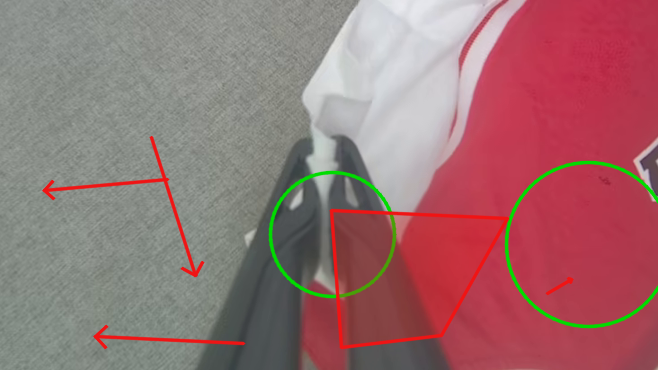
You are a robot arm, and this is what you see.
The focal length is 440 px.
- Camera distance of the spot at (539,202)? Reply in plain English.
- The camera is 7.4 in from the spot at (539,202).
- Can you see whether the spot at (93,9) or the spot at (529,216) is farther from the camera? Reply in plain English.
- The spot at (93,9) sits farther back.
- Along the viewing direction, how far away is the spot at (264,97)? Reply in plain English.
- I'd estimate 8.0 in.
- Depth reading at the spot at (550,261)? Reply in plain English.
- Approximately 7.2 in.
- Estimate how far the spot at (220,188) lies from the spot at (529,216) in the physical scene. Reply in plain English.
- Best guess: 5.2 in.
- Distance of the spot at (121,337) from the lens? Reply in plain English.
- Roughly 7.5 in.
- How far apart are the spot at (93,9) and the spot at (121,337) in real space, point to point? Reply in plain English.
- approx 6.4 in
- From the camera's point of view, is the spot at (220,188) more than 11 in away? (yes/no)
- No
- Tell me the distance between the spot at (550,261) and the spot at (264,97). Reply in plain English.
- Just about 5.6 in.
